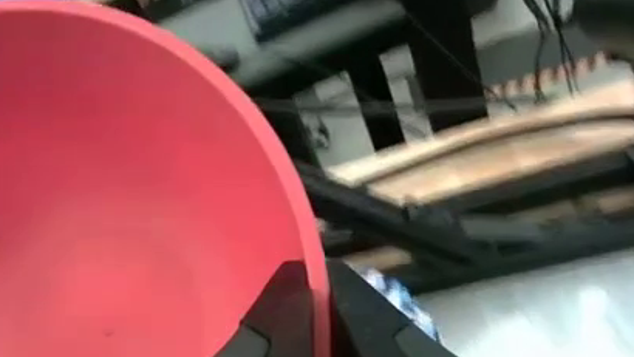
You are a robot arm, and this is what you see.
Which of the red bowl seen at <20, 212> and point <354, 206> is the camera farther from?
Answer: point <354, 206>
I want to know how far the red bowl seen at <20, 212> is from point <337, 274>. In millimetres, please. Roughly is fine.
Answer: around 110 mm
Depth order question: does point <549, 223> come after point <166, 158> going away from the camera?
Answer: yes
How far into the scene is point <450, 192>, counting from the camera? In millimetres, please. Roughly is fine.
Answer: around 398 mm
